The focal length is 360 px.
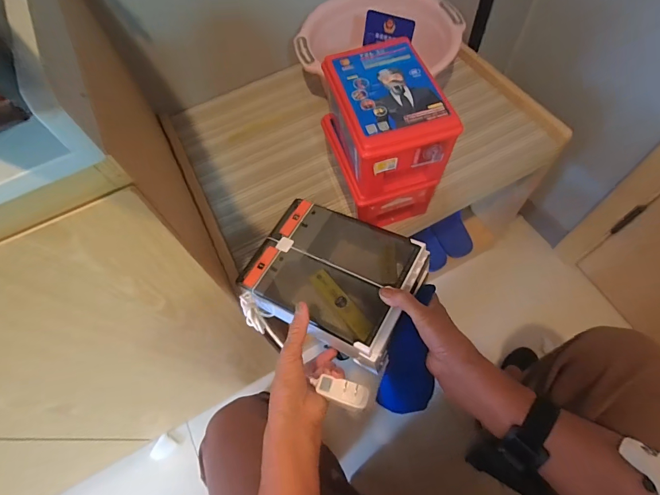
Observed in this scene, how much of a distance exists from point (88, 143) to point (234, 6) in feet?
2.09

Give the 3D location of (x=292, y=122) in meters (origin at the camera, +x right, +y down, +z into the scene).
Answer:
(-0.082, -0.271, 0.769)

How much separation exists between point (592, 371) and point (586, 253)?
2.099 ft

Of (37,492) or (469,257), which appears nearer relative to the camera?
(469,257)

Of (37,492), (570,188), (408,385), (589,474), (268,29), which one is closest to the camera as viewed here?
(589,474)

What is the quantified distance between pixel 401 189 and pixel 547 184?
690 mm

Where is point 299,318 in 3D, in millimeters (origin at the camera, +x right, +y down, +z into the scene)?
(-37, 84, 423)

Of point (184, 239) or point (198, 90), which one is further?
point (198, 90)

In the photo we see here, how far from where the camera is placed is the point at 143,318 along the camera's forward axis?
1.401 ft

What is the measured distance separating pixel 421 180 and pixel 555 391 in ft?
1.20

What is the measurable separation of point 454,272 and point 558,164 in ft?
1.31

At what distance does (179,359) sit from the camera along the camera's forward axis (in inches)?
23.59

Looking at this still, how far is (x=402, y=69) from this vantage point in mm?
490

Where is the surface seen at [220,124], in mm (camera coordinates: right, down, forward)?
(-243, -272, 785)

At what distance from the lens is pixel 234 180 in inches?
27.85

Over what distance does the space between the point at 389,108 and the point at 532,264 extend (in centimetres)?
78.1

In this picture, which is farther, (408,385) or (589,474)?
(408,385)

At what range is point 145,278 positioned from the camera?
370 millimetres

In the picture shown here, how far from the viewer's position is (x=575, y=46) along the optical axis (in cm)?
79.7

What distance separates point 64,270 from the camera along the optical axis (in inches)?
12.46

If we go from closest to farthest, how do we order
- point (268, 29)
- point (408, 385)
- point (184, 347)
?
point (408, 385)
point (184, 347)
point (268, 29)

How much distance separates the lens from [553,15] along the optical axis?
0.79 meters

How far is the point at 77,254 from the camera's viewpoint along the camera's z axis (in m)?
0.30
